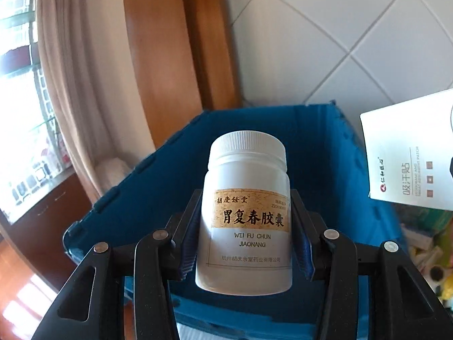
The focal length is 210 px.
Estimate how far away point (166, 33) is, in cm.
65.1
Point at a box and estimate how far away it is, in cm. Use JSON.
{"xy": [412, 140], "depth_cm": 10.8}
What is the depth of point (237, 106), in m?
0.77
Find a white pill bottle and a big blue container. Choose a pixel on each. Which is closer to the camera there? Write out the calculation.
White pill bottle: at (245, 225), depth ~ 7.8 cm
Big blue container: at (324, 126), depth ~ 59.7 cm
Compare the depths: 7.8 < 59.7
Answer: white pill bottle
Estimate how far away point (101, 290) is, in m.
0.04
